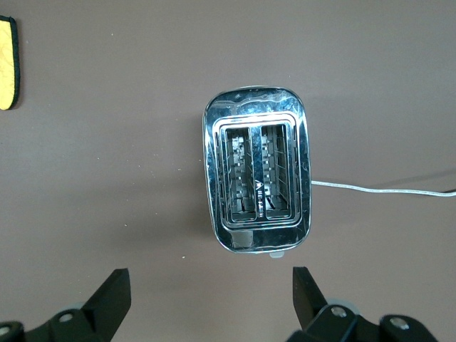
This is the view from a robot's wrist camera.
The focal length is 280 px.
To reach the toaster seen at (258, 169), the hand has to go right.
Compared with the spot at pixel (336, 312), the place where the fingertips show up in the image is higher.
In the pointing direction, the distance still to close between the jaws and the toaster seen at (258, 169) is 0.254 m.
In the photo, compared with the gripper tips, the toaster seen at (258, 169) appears higher.
